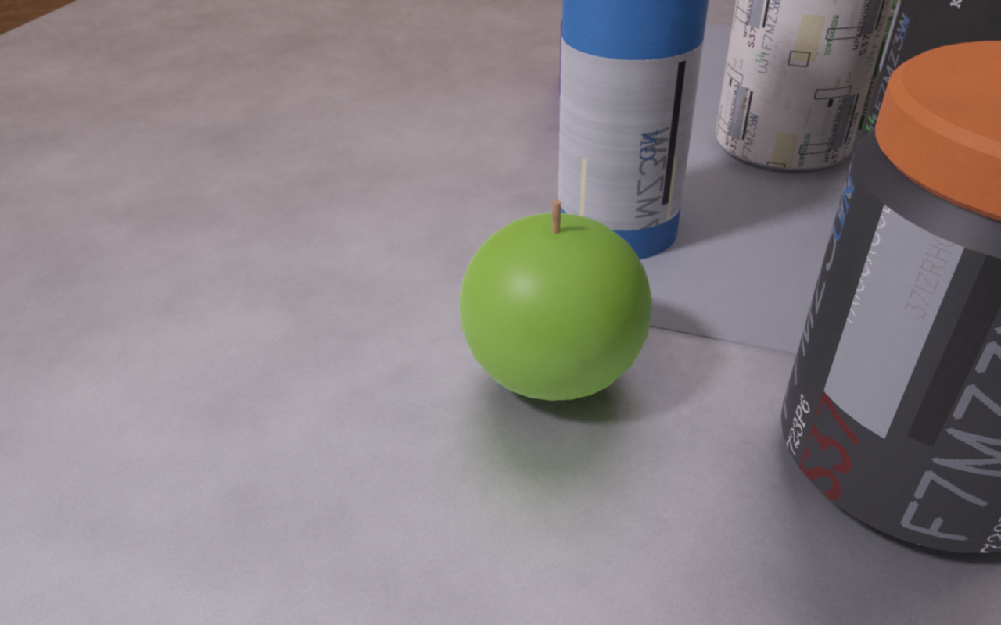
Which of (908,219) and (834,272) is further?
(834,272)

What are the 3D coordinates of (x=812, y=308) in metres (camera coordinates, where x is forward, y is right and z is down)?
(0.207, 0.085, -0.001)

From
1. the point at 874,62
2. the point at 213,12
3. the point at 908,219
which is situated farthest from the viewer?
the point at 213,12

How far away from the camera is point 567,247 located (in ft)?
0.731

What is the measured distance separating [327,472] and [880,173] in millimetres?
170

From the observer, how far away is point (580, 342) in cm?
21.8

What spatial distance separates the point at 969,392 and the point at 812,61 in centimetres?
20.8

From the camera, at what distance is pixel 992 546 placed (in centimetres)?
19.3

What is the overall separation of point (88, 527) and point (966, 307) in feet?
0.757

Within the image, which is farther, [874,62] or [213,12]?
[213,12]

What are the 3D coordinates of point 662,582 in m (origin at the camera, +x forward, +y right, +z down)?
(0.199, 0.042, 0.071)

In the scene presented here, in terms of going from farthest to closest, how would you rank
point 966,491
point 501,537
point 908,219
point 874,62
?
point 874,62
point 501,537
point 966,491
point 908,219

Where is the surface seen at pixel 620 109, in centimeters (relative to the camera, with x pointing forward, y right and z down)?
(27.3, 4.3, -7.3)

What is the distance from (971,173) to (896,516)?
9.3 centimetres

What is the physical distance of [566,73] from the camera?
0.923ft

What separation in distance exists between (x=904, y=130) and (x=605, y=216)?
0.484 feet

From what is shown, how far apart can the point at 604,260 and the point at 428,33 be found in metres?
0.379

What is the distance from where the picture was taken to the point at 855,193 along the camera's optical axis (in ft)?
0.580

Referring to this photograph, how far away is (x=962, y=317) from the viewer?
158 mm

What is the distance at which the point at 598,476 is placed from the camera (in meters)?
0.227

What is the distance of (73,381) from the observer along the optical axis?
26.6cm

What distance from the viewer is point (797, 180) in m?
0.361

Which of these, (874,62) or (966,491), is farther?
(874,62)
